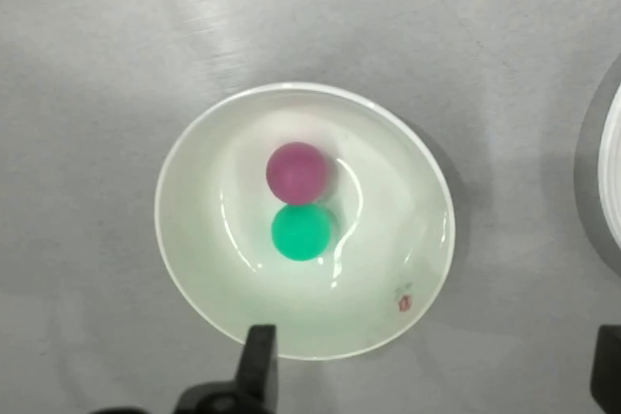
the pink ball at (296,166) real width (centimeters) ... 3.8
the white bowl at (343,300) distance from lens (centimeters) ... 40.6
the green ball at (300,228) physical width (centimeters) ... 3.8
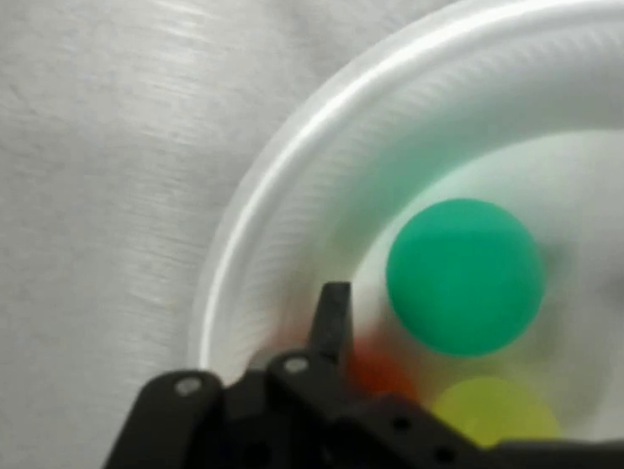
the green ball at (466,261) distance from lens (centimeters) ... 16.8
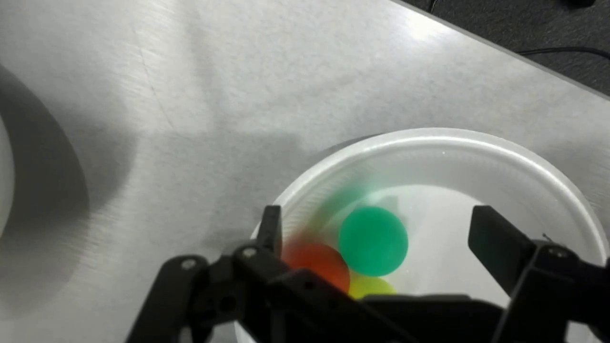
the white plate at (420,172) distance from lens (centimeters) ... 20.5
